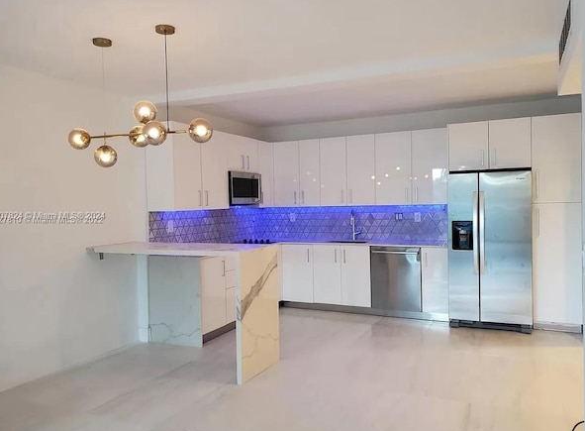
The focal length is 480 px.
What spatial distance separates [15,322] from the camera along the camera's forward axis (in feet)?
12.0

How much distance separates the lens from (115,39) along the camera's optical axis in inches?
122

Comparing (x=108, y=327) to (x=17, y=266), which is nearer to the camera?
(x=17, y=266)

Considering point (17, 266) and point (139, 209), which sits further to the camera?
point (139, 209)

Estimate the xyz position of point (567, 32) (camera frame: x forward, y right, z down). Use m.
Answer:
(2.65, 1.53, -1.02)

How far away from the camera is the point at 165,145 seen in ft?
15.7

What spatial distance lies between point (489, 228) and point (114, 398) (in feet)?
12.8

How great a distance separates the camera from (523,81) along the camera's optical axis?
4528 mm

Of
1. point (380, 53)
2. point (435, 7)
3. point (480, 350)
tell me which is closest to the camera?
point (435, 7)

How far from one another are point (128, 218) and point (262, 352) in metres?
1.92

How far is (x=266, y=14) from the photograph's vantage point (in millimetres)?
2753

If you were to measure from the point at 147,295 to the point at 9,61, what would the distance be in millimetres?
2484

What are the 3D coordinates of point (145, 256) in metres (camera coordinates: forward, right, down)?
(4.89, -1.52, 0.42)

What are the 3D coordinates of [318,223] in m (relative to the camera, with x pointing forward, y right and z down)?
(6.64, 0.36, 0.11)

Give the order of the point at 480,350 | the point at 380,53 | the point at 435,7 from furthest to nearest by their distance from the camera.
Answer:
the point at 480,350
the point at 380,53
the point at 435,7

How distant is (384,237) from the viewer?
6240 millimetres

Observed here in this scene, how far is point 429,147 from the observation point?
18.5 feet

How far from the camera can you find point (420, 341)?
4719mm

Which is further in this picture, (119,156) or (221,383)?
(119,156)

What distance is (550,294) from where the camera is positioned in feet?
16.2

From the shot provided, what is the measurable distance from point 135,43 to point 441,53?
219 centimetres

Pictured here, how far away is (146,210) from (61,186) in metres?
1.01

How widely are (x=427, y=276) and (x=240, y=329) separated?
265cm
